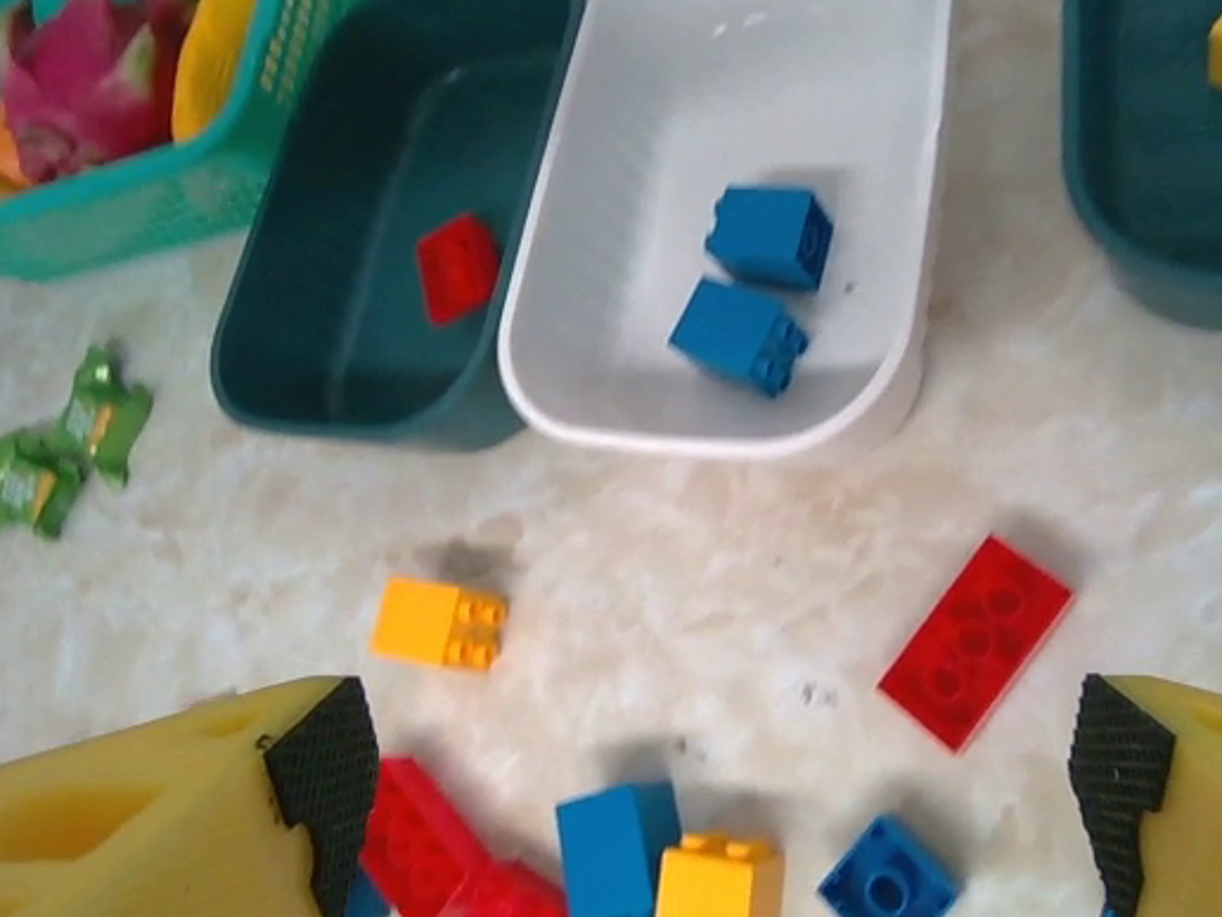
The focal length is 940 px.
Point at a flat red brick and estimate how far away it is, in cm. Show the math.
Position in the image: (979, 640)
Edge pixels: (916, 722), (1034, 564)
Size in the image = √((1034 − 916)² + (722 − 564)²) = 197 px
Physical size ≈ 6.3 cm
Distance from the camera = focal length × physical size ÷ size in the image = 940 × 6.3 ÷ 197 = 30.1 cm
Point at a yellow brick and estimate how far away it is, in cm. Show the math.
Position in the image: (439, 621)
Edge pixels: (378, 613), (499, 636)
Size in the image = √((499 − 378)² + (636 − 613)²) = 123 px
Physical size ≈ 5.0 cm
Distance from the camera = focal length × physical size ÷ size in the image = 940 × 5.0 ÷ 123 = 38.2 cm
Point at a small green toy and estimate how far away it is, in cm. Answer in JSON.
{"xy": [58, 444], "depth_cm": 54.7}
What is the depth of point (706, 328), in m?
0.36
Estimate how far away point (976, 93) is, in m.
0.39
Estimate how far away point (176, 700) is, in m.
0.45
